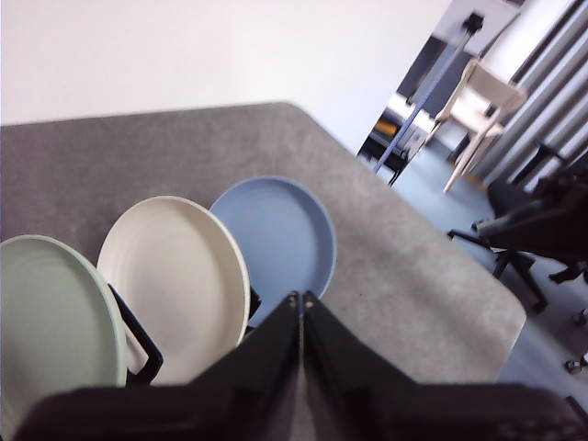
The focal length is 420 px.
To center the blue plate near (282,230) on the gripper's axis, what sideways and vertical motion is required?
Left by 25 millimeters / down by 133 millimeters
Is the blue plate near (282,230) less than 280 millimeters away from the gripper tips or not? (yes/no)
No
